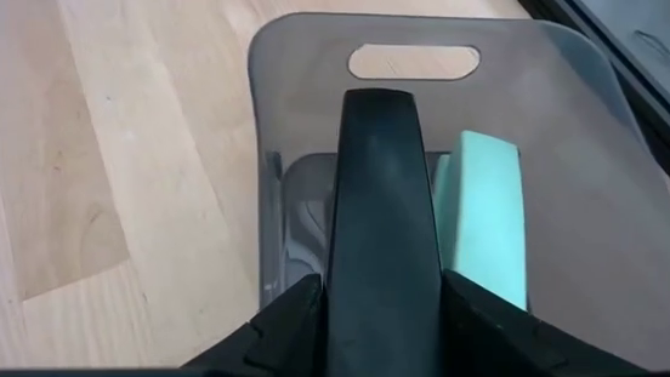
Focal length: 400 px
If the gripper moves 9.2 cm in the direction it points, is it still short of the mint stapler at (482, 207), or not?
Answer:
Nope
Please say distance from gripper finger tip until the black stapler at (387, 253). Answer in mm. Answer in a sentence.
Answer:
Measured at the fingertips, my distance to the black stapler at (387, 253) is 12 mm.
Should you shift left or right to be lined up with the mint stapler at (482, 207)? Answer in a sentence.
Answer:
To line up with the mint stapler at (482, 207), the gripper must shift right.
